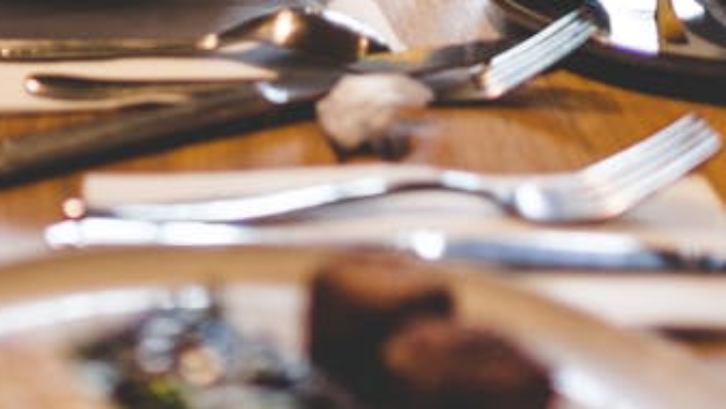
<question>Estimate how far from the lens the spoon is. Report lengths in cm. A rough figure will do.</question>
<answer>Roughly 104 cm</answer>
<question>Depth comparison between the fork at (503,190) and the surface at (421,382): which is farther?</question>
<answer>The fork at (503,190)</answer>
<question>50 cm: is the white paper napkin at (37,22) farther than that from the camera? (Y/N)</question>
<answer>Y</answer>
